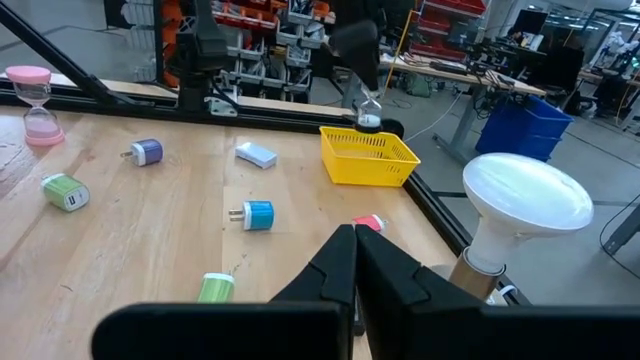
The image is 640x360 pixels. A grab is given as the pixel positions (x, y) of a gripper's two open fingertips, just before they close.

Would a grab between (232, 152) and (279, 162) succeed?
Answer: Yes

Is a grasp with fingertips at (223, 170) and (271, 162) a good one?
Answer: No

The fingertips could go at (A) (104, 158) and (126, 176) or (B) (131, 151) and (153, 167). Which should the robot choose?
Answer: B

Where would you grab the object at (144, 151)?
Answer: [[110, 166], [172, 152]]

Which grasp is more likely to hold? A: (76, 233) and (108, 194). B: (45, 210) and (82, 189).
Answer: B

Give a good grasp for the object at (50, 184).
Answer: [[27, 210], [89, 184]]

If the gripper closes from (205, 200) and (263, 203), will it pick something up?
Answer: No

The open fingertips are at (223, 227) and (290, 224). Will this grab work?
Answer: Yes

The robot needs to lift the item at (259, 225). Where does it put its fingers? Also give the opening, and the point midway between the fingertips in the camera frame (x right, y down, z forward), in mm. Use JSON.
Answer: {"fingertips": [[227, 217], [287, 221]], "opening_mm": 74, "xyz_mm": [-80, 48, 404]}

